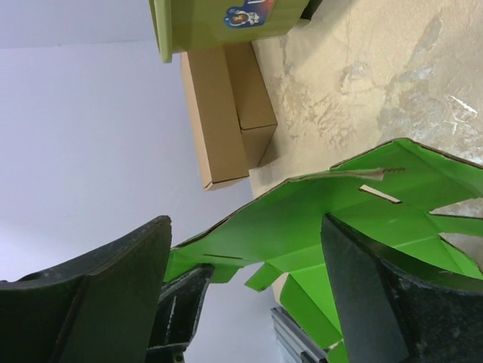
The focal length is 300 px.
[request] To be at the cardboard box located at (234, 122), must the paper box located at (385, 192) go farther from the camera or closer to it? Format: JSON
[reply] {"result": "farther"}
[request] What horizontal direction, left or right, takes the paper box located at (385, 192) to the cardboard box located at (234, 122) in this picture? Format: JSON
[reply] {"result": "left"}
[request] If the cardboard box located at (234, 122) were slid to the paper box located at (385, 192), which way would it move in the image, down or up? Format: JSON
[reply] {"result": "down"}
